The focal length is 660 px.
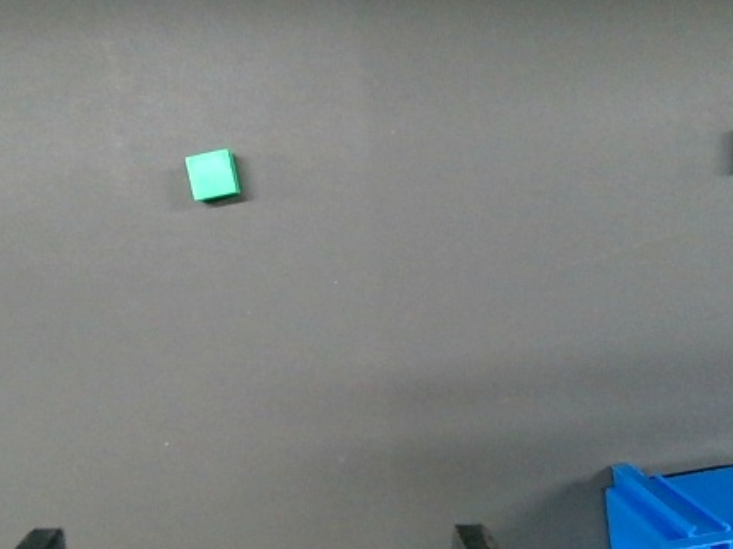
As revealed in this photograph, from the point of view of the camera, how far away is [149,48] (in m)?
0.55

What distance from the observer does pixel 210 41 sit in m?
0.55

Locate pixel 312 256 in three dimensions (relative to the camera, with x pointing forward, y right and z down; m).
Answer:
(0.574, -0.047, -0.015)

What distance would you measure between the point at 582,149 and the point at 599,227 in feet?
0.23

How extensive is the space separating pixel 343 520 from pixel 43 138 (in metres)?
0.43

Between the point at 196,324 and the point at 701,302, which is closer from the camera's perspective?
the point at 196,324

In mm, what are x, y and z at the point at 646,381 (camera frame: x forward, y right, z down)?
(610, 250, 96)

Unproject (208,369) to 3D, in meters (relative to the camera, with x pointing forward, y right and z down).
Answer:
(0.573, -0.140, 0.084)

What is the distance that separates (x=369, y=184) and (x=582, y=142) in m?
0.18

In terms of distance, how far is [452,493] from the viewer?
23.71 inches

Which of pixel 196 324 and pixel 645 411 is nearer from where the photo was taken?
pixel 196 324

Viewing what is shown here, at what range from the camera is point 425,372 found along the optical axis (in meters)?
0.59

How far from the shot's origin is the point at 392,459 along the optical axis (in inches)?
23.41

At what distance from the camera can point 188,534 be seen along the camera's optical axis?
583 millimetres

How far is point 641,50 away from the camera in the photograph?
0.59m

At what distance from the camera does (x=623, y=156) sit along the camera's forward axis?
592mm

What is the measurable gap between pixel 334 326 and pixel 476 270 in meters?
0.13

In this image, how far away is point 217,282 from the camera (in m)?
0.57

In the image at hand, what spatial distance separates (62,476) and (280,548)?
0.21 m

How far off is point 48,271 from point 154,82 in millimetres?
187
